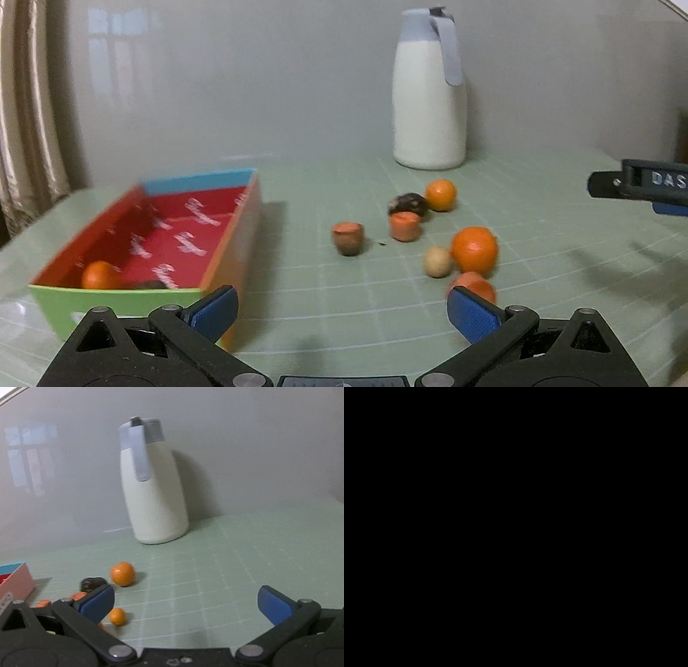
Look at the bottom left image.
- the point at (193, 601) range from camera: 264 millimetres
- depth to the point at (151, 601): 282 millimetres
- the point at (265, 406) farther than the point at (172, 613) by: 231 millimetres
